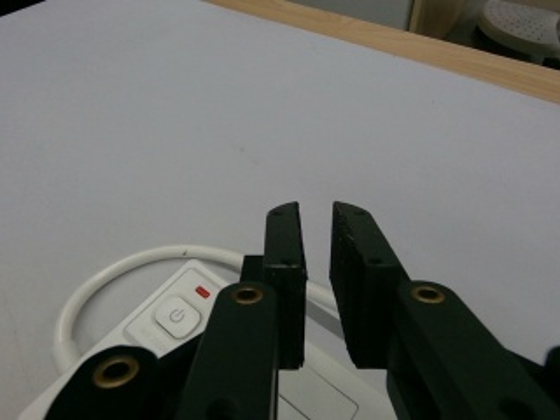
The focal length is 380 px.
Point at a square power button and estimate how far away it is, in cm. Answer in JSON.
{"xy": [175, 315], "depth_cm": 15.0}
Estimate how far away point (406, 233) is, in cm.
20.5
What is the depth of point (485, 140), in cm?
25.5
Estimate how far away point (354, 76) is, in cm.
31.4
